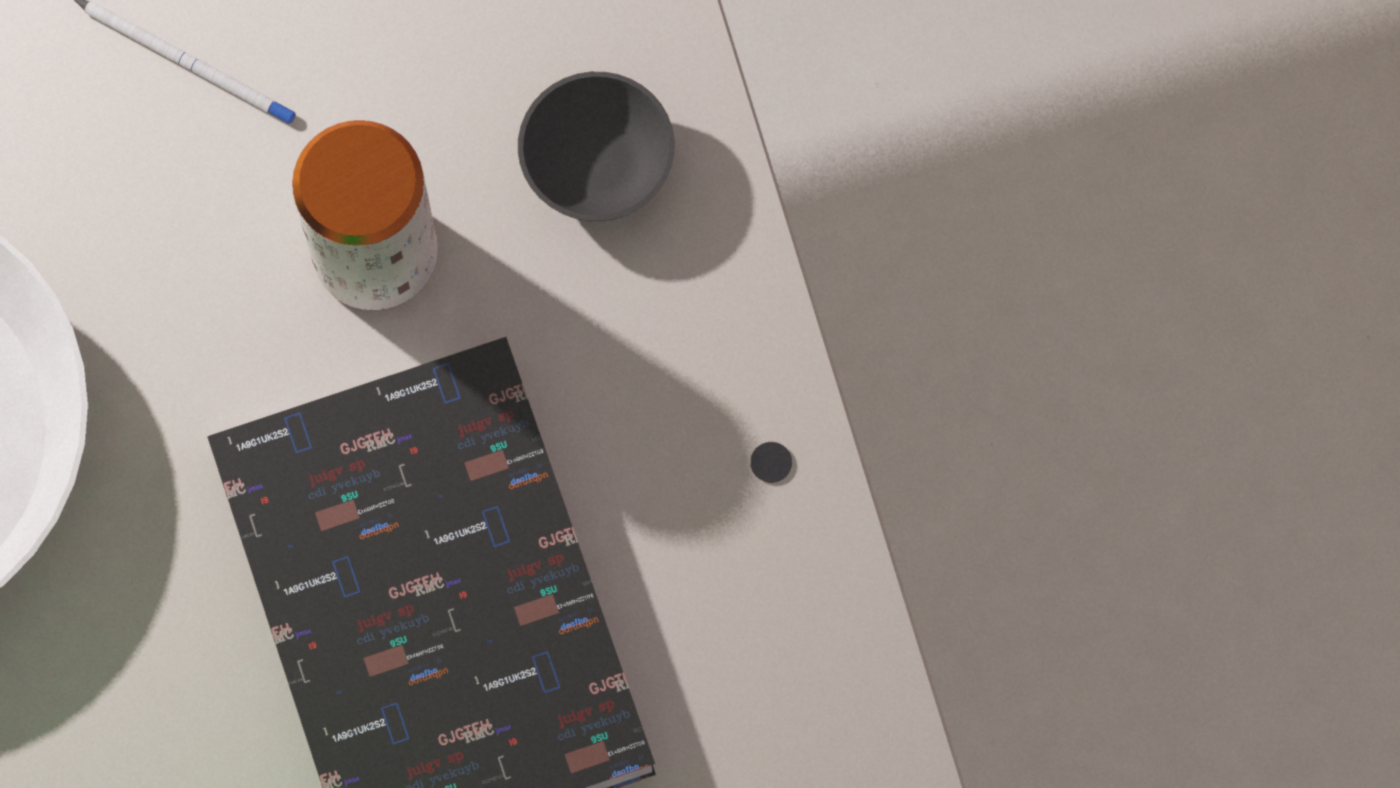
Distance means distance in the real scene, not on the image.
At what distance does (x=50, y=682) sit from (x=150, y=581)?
2.85 inches

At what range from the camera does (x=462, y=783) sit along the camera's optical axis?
2.349 m

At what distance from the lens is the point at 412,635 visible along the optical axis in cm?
237.0

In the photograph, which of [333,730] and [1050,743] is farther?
[1050,743]

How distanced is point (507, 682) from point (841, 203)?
3.363 ft

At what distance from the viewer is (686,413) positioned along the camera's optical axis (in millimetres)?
2431

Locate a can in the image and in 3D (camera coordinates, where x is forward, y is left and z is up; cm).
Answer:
(365, 214), at (233.3, 16.6, 8.9)

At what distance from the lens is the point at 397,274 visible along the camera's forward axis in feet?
7.856

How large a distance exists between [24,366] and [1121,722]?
3.433 feet

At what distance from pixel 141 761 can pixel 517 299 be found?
0.309 meters

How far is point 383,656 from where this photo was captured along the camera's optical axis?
236.7cm

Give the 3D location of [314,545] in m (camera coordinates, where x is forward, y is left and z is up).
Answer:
(2.382, 0.196, -0.077)

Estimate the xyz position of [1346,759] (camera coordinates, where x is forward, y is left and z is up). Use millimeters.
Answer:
(3219, -444, -251)

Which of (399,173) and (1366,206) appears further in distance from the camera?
(1366,206)

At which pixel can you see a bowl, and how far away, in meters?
[596,146], 2.466 meters

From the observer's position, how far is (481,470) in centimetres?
239.2

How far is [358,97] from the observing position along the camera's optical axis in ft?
8.132

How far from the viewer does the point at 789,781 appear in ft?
7.805
